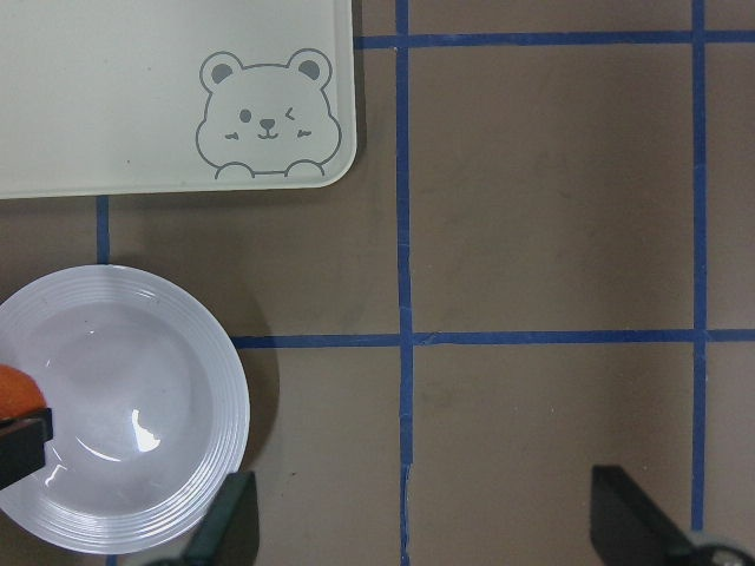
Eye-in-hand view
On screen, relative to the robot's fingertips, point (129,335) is higher.
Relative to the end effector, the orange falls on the left.
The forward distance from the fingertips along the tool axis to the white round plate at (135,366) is 27.7 centimetres.
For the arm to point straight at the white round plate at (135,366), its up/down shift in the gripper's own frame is 4.0 centimetres down.
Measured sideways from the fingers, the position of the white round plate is 21.0 centimetres to the left.
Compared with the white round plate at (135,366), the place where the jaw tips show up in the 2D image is lower.
